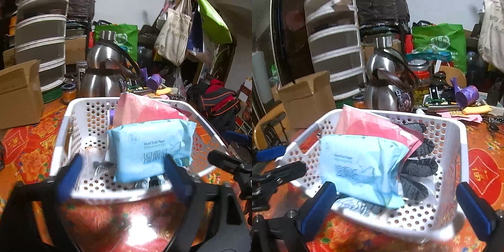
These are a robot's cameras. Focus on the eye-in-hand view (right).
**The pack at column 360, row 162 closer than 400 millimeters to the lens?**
yes

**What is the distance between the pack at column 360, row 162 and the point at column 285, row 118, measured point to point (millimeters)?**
702 millimeters

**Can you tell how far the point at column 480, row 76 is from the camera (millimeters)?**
787 millimeters

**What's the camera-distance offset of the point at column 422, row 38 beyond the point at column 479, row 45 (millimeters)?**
362 millimeters

